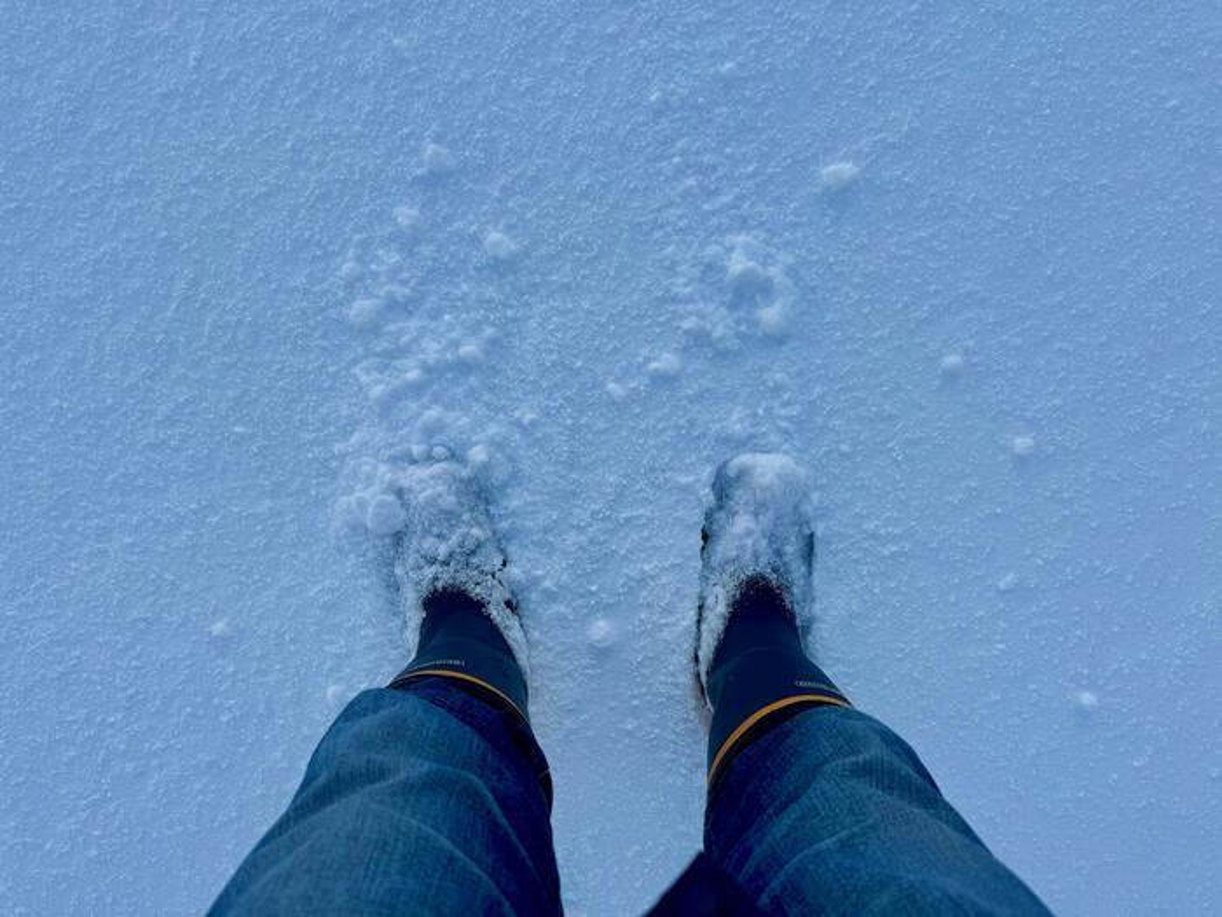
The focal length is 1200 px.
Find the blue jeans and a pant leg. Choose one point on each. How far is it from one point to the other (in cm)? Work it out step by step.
Blue jeans: pixel (491, 825), depth ≈ 75.6 cm
Pant leg: pixel (412, 814), depth ≈ 72.4 cm
Gap in the image plane ≈ 4.7 cm
Depth gap = 75.6 − 72.4 = 3.2 cm
Distance = √(gap in the image plane² + depth gap²) = √(4.7² + 3.2²) = 5.7 cm
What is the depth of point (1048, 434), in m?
0.96
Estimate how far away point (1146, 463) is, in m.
0.96
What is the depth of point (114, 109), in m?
0.98
